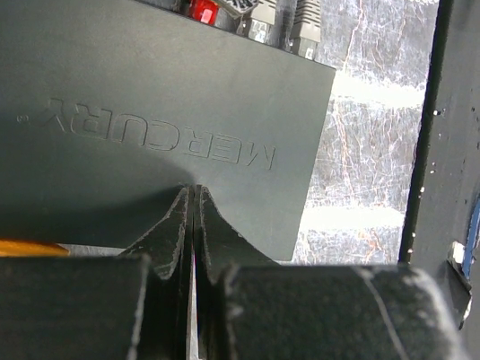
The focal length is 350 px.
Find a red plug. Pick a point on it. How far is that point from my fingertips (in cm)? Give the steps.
Where the fingertips would meet: at (194, 195), depth: about 14.9 cm
Red plug: at (204, 10), depth: about 15.6 cm
Forward = object depth - fingertip depth = 15.6 - 14.9 = 0.7 cm
Right of the fingertips: about 0.4 cm
Down from the fingertips: about -8.1 cm
Distance = sqrt(forward^2 + right^2 + down^2) = sqrt(0.7^2 + 0.4^2 + (-8.1)^2) = 8.1 cm
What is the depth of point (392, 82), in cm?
22.1
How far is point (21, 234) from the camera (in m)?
0.13
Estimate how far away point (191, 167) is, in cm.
15.2
